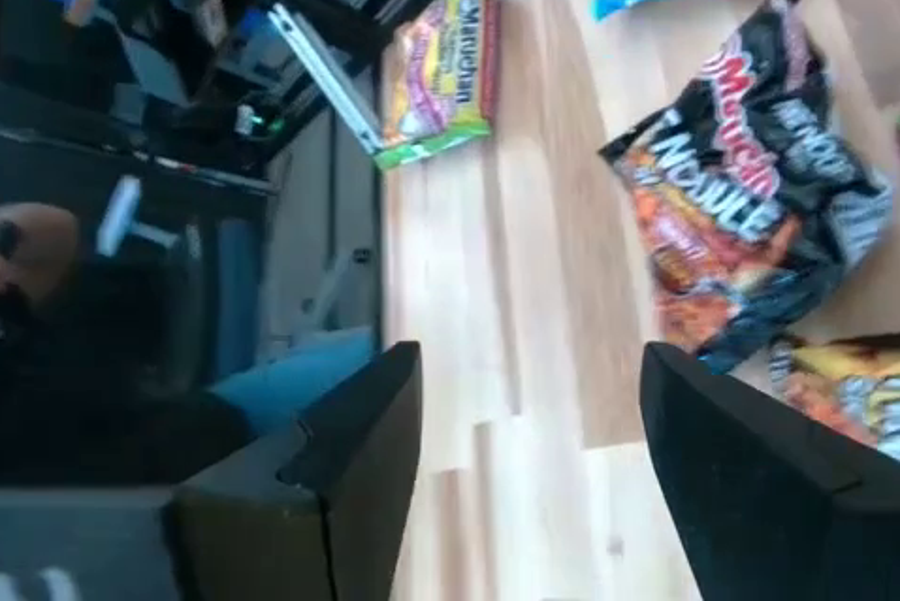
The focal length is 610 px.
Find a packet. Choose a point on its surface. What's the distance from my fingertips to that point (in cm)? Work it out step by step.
Where the fingertips would meet: pixel (538, 368), depth ≈ 10.9 cm
Packet: pixel (761, 202), depth ≈ 23.8 cm
Forward = object depth - fingertip depth = 23.8 - 10.9 = 12.9 cm
Right of the fingertips ≈ 10.0 cm
Down from the fingertips ≈ -4.3 cm
Straight-line distance = √(forward² + right² + down²) = √(12.9² + 10.0² + (-4.3)²) = 16.9 cm
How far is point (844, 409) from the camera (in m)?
0.20
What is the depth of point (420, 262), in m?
0.48
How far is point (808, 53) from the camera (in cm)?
24.9
